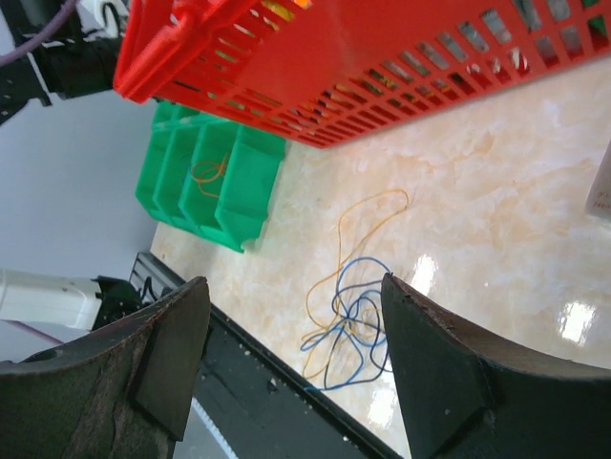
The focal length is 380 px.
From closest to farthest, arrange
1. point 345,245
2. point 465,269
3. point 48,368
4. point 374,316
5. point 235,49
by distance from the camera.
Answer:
point 48,368
point 235,49
point 465,269
point 374,316
point 345,245

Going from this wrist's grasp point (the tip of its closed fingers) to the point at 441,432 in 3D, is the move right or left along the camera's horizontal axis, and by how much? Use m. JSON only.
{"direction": "right", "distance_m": 0.035}

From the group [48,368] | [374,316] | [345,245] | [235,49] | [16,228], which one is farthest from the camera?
[16,228]

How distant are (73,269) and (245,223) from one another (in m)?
0.516

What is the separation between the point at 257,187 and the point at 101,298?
0.271 m

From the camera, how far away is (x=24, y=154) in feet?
2.307

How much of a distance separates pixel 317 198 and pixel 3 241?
649mm

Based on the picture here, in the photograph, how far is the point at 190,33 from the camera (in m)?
0.234

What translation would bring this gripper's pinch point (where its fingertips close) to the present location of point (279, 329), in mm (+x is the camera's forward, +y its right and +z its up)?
(314, -29, -99)

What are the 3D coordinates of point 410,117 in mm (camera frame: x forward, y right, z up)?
(360, 101, 112)

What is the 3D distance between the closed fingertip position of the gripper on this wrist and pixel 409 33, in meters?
0.196

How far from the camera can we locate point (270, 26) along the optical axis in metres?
0.250

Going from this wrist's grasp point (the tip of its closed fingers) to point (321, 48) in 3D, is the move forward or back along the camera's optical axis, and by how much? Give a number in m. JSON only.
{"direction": "forward", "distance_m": 0.117}

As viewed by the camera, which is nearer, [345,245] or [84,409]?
[84,409]

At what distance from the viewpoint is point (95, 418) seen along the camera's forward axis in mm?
64

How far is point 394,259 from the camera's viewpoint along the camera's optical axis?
1.195 feet

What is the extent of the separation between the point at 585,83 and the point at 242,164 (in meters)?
0.364

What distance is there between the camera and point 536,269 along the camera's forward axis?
27.2 cm

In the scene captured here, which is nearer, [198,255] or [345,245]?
[345,245]

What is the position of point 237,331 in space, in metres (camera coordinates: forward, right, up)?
(0.524, -0.096, -0.138)

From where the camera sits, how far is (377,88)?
0.315 metres

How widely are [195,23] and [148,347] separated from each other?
211 mm

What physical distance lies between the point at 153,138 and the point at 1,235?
0.342 meters

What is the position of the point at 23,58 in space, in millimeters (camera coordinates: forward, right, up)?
(378, -288, 177)

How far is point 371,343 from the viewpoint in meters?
0.361

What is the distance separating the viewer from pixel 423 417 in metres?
0.099

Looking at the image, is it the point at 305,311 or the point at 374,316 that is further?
the point at 305,311
